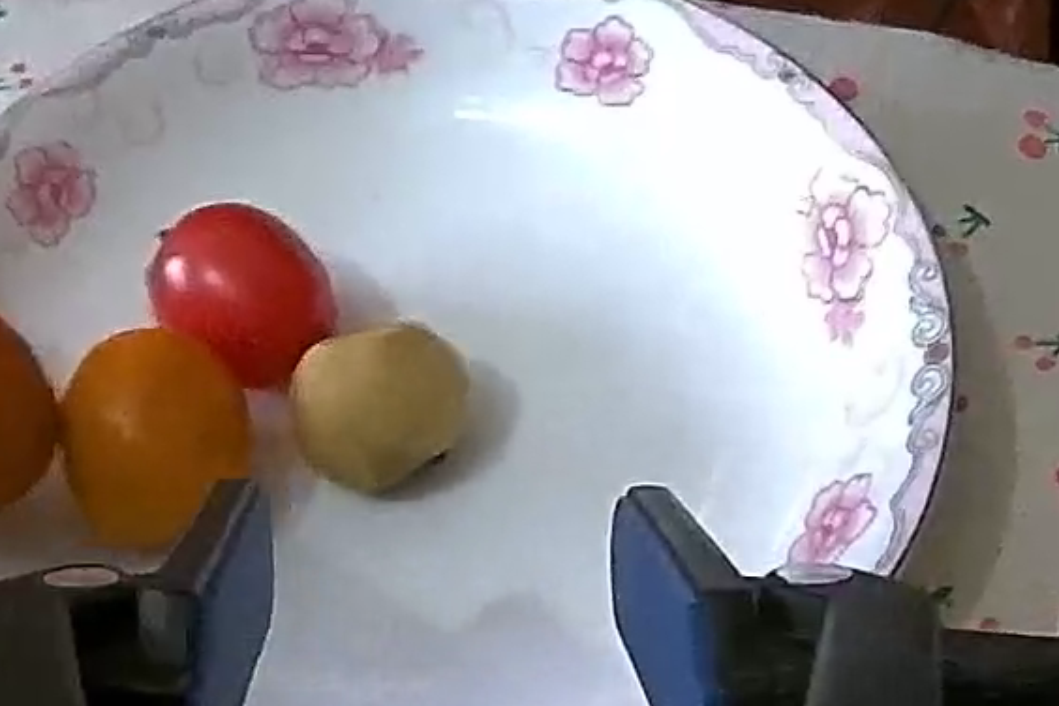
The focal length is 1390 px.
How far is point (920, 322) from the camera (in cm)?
20.9
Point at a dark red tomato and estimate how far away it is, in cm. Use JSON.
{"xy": [235, 276], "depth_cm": 23.2}
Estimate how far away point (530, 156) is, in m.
0.27
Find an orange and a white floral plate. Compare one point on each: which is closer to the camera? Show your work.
Orange: pixel (153, 412), depth: about 21.1 cm
White floral plate: pixel (684, 276), depth: about 25.0 cm
Comparison: 21.1 < 25.0
Closer to the camera: orange
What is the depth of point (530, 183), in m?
0.27
